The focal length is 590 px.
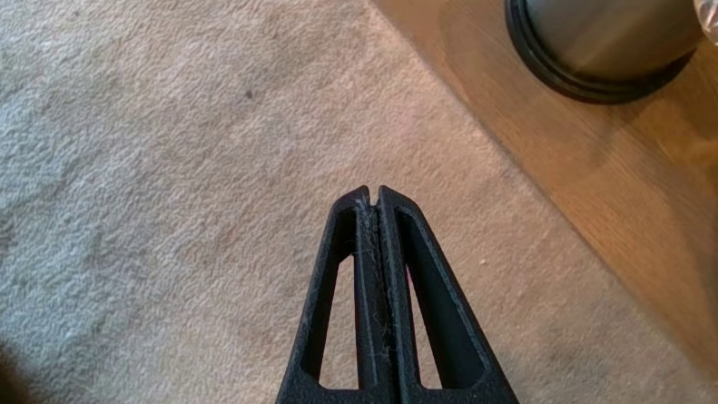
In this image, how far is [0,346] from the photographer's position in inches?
25.06

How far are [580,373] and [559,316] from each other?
6.8cm

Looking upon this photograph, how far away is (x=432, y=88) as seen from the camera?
71.9 centimetres

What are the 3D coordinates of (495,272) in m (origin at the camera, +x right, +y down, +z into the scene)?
(0.154, 0.082, 0.686)

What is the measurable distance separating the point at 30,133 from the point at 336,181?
36.3cm

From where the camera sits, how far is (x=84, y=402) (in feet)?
2.073

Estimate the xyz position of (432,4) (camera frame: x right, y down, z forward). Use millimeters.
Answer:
(87, -238, 740)

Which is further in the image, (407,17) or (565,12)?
(407,17)

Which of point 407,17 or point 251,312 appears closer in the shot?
point 251,312

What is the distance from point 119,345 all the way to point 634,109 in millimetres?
661

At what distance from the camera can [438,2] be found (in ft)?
2.433

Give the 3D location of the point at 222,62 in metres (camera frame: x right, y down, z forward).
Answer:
(-0.163, -0.165, 0.707)

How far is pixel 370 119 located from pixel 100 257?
35.0cm

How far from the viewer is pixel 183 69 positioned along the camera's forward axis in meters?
0.702

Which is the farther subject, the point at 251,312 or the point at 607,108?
the point at 607,108

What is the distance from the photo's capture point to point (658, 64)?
68.2 centimetres

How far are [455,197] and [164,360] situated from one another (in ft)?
1.244

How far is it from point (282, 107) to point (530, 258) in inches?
13.21

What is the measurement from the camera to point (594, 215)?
0.709 meters

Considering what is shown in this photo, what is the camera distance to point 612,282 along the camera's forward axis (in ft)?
2.277

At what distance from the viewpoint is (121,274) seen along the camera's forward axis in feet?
2.154
